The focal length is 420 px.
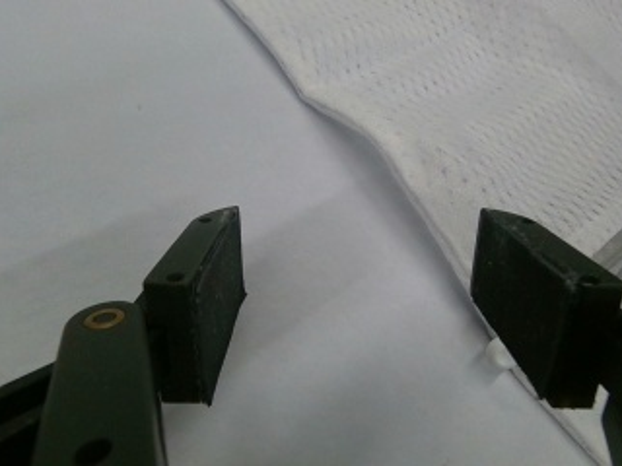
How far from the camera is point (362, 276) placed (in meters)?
0.145

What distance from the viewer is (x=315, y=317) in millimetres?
136

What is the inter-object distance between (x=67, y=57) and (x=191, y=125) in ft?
0.156

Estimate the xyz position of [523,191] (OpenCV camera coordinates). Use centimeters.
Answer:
(9.3, -1.8, 18.1)

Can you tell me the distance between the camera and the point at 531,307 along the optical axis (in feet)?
0.262

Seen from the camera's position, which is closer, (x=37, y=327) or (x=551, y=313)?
(x=551, y=313)

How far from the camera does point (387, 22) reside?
198mm

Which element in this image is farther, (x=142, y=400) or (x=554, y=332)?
(x=554, y=332)

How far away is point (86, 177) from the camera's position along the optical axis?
0.132 metres

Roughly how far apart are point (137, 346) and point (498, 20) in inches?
9.60

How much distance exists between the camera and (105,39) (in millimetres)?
152

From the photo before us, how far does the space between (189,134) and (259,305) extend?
64 millimetres

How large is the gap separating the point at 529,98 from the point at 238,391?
19.2 cm

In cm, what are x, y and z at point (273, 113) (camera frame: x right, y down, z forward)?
(-1.4, -4.5, 16.1)

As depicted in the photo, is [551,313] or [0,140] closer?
[551,313]

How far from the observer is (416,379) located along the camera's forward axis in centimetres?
13.7

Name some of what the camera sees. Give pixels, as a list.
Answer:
- mesh bag (537, 117)

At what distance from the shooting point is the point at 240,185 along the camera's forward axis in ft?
0.477
